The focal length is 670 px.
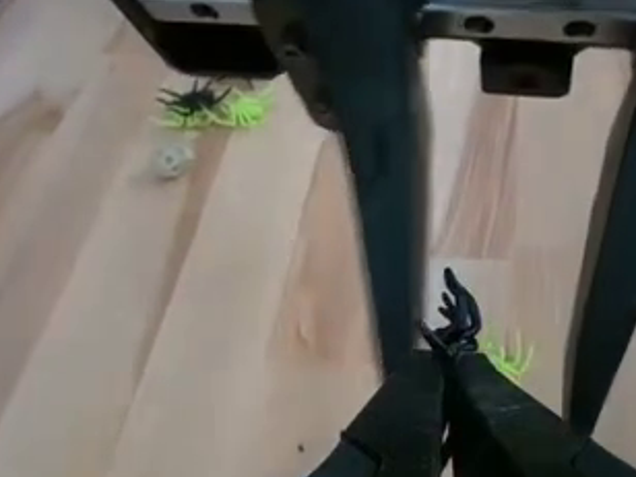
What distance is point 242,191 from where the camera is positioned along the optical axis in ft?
0.971

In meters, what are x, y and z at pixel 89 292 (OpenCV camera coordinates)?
(-0.089, 0.021, 0.274)

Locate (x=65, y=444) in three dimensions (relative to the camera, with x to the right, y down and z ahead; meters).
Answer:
(-0.084, 0.070, 0.233)

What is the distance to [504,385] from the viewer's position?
0.293 feet

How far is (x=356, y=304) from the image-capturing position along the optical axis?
0.248 metres

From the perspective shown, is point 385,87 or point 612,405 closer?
point 385,87

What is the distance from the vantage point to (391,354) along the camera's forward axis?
0.381 feet

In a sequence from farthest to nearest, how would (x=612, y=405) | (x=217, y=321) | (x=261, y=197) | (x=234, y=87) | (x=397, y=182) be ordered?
(x=234, y=87), (x=261, y=197), (x=217, y=321), (x=612, y=405), (x=397, y=182)

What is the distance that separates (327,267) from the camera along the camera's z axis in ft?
0.860

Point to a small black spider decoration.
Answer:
[465, 314]

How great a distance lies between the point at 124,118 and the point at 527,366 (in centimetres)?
22.8

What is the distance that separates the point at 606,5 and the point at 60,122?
28.7 cm

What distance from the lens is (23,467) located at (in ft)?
0.754

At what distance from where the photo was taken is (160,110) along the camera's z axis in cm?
34.2

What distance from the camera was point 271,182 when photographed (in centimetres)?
29.7

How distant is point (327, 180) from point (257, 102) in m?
0.066

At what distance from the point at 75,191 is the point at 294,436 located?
0.162 meters

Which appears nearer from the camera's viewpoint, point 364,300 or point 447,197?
point 364,300
